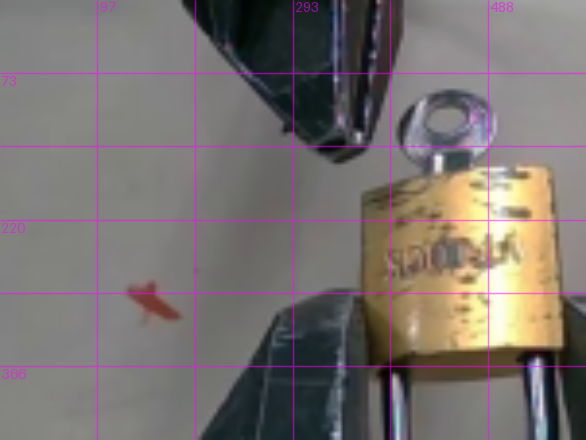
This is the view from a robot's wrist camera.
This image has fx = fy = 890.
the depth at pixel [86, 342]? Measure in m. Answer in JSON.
{"value_m": 0.215}
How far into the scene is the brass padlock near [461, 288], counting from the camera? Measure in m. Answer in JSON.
{"value_m": 0.101}
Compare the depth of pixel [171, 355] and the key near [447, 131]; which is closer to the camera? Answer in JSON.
{"value": "key near [447, 131]"}
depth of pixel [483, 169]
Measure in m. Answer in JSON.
{"value_m": 0.107}
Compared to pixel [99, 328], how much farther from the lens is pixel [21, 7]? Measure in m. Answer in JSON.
{"value_m": 0.059}
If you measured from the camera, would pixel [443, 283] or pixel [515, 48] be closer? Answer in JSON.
{"value": "pixel [443, 283]"}
